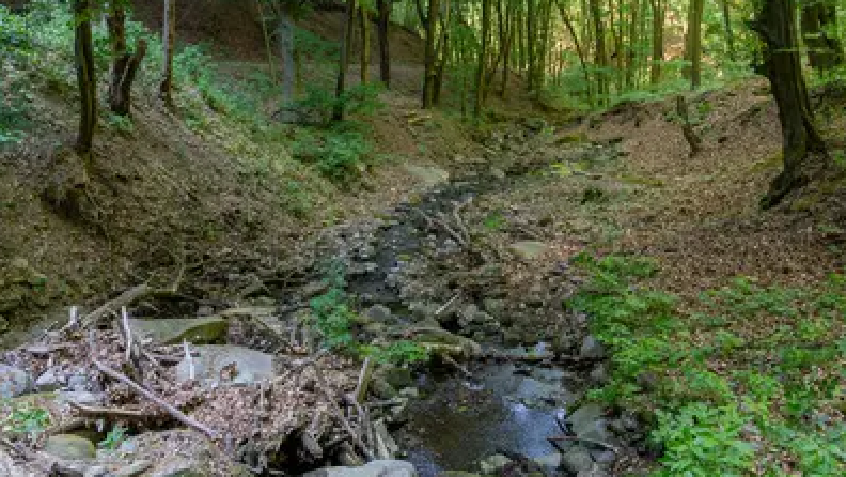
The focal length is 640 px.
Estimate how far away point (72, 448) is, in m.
3.846
